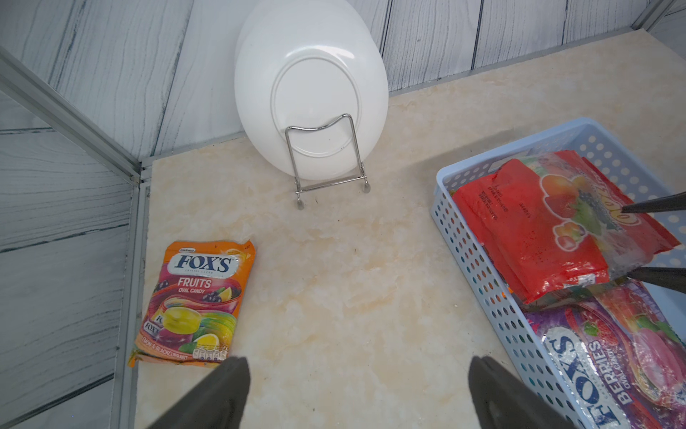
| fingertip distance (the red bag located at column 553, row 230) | 246 mm |
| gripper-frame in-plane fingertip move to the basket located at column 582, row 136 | right 331 mm and up 42 mm |
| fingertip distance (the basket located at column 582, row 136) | 449 mm |
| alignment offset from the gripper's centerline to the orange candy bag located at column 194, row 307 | left 203 mm and down 139 mm |
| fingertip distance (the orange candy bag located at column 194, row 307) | 300 mm |
